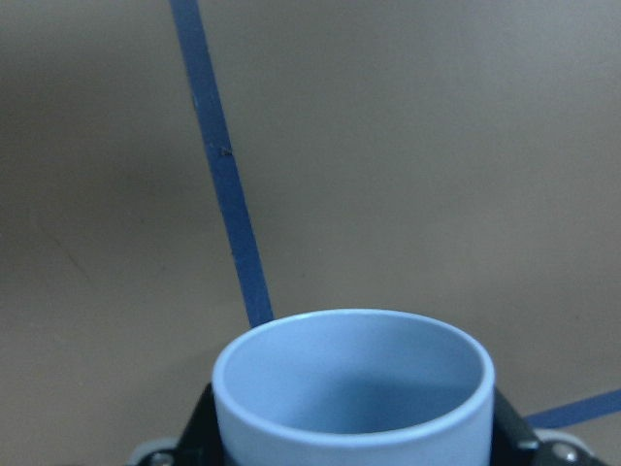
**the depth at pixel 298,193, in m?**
0.177 metres

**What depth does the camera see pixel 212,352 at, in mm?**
176 millimetres

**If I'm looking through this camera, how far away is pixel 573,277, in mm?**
192 millimetres

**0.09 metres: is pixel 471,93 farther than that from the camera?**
yes

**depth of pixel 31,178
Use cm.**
16.6 centimetres

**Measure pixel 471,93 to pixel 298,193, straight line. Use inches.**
3.2 inches

